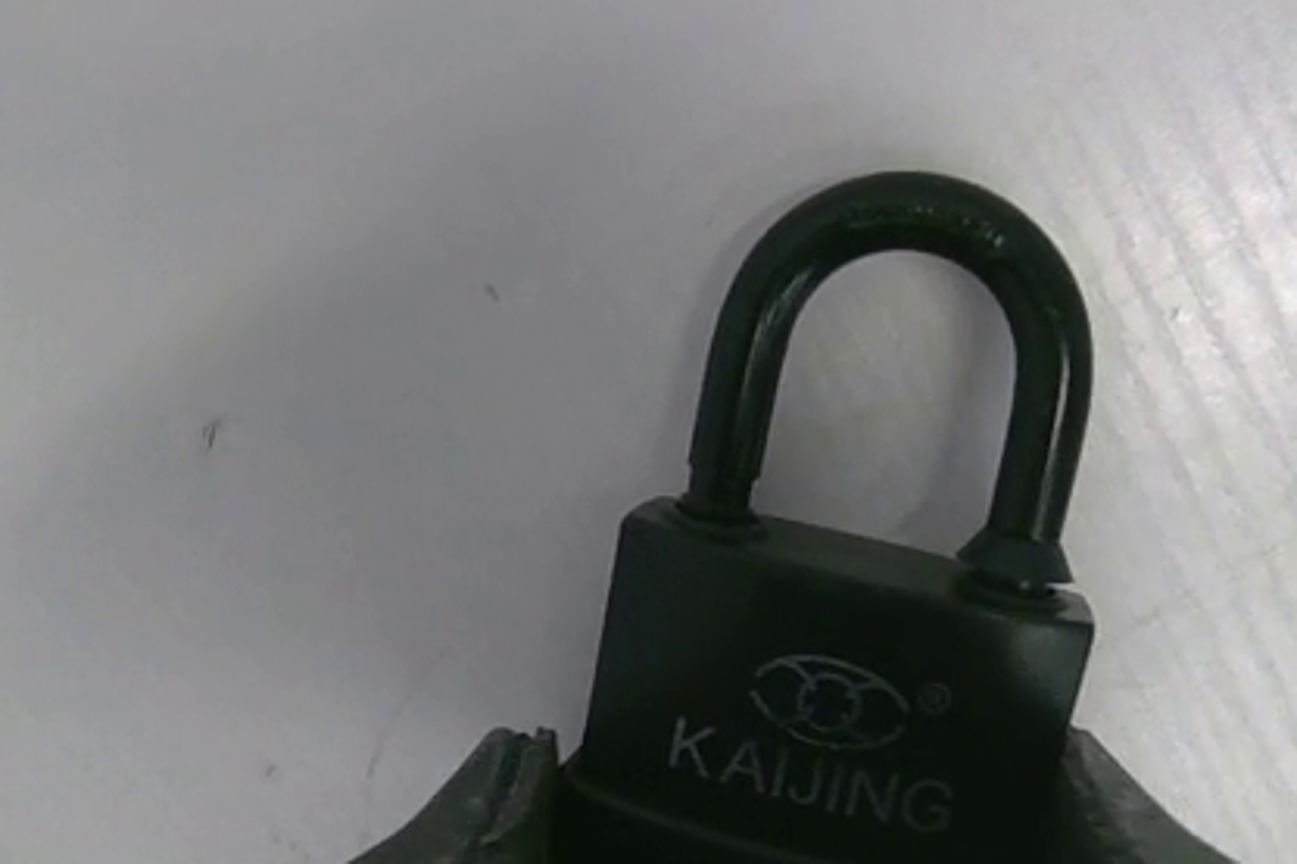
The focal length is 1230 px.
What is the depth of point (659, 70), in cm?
13.3
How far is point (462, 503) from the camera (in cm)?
14.9
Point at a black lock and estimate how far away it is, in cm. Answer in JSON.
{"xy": [805, 800], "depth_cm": 12.9}
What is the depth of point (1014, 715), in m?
0.128
